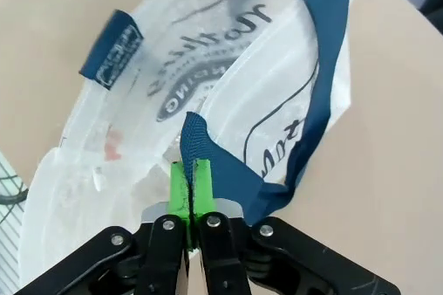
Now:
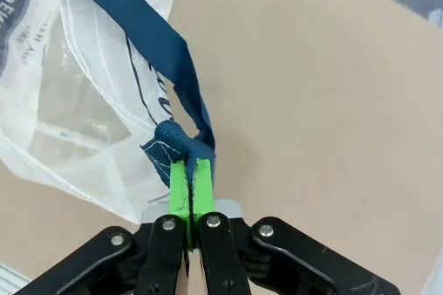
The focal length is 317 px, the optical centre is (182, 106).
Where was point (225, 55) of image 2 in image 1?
[358, 107]
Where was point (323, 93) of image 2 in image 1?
[422, 177]
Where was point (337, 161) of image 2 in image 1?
[407, 244]
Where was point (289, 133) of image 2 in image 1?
[381, 203]
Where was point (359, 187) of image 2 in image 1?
[412, 274]
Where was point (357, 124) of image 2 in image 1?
[436, 217]
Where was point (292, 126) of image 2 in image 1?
[386, 197]
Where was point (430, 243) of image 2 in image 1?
out of view
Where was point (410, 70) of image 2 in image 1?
out of view
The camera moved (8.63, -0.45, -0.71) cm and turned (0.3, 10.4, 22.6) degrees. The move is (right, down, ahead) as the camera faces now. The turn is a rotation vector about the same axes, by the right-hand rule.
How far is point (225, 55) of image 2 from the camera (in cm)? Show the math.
In image 1: (358, 107)
Lens distortion: too large to triangulate
Estimated depth ≈ 41.2 cm
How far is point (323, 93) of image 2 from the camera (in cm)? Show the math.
In image 1: (422, 177)
Lens distortion: too large to triangulate
Estimated depth ≈ 40.5 cm
